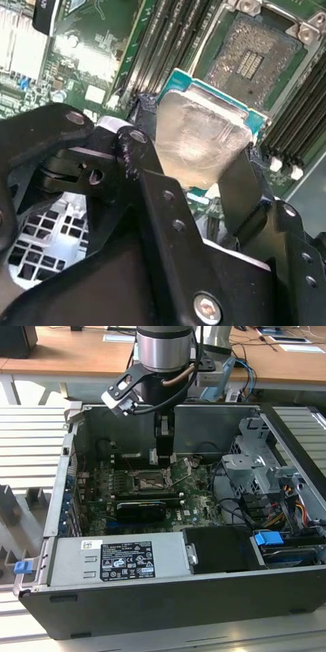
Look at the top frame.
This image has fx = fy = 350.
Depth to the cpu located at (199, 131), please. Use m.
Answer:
Around 0.143 m.
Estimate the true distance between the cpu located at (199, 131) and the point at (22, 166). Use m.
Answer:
roughly 0.080 m
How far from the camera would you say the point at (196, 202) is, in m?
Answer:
I'd say 0.322 m.
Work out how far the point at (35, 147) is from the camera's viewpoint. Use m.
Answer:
0.085 m or so.
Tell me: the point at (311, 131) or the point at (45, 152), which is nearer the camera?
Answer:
Looks like the point at (45, 152).
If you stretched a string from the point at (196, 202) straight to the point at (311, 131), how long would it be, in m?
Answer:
Somewhere around 0.118 m.
